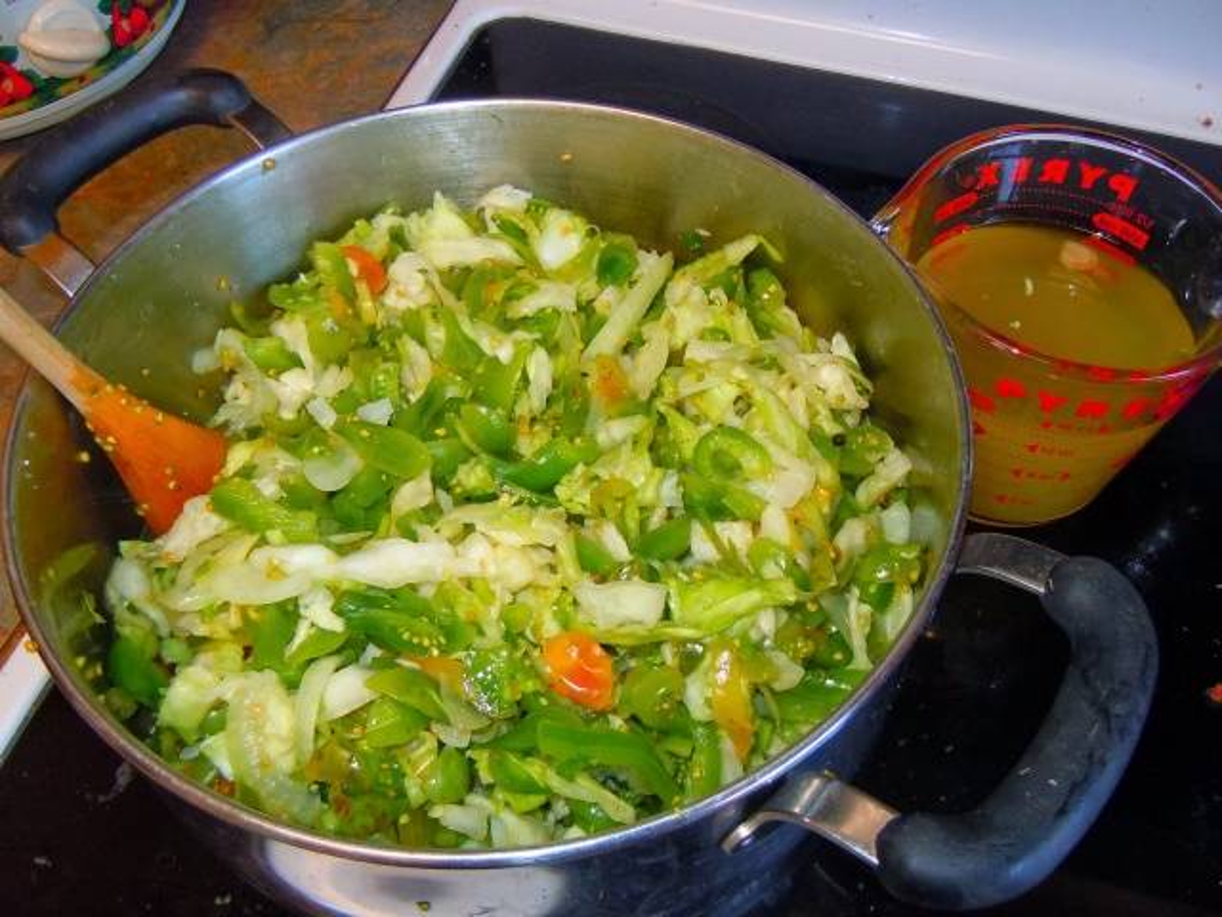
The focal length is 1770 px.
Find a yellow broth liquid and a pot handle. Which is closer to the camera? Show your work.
Yellow broth liquid: pixel (1058, 323), depth ≈ 59.9 cm
Pot handle: pixel (1043, 767), depth ≈ 47.4 cm
Compare the depths: 47.4 < 59.9
Answer: pot handle
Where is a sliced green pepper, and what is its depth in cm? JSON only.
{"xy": [610, 753], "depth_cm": 51.2}
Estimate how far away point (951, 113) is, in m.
0.718
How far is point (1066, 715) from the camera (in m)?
0.485
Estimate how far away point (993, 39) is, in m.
0.726
